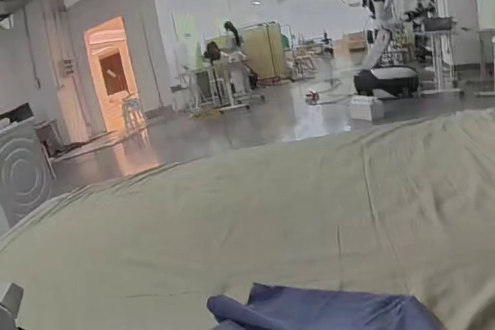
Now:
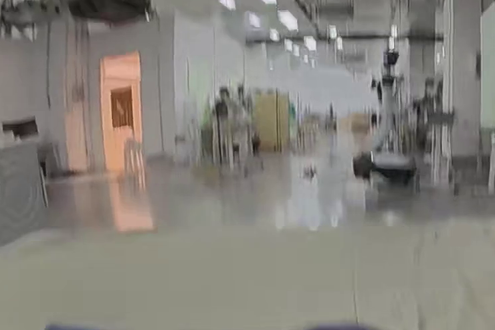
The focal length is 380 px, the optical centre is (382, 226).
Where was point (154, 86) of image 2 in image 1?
[142, 43]
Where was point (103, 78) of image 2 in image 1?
[88, 48]
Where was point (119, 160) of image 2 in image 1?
[119, 121]
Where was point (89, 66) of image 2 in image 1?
[73, 39]
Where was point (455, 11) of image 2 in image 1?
out of view
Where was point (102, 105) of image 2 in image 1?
[92, 73]
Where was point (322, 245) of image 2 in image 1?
[330, 149]
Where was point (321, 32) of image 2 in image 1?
out of view
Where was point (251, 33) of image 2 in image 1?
out of view
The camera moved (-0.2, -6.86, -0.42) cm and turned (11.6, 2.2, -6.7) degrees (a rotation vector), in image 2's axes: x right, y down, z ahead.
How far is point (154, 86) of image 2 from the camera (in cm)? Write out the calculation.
In image 1: (142, 43)
Lens distortion: too large to triangulate
Depth: about 598.2 cm
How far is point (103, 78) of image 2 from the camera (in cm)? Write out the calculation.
In image 1: (88, 48)
Lens distortion: too large to triangulate
Depth: about 569.6 cm
